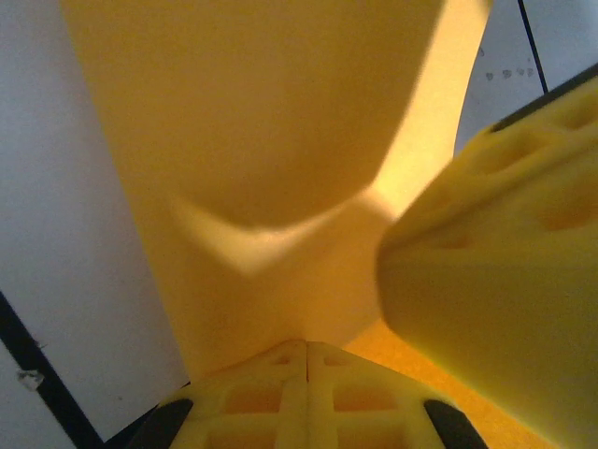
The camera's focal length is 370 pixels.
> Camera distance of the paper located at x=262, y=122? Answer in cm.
Approximately 8.7 cm.
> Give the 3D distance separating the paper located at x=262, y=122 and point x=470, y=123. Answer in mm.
Approximately 85 mm.
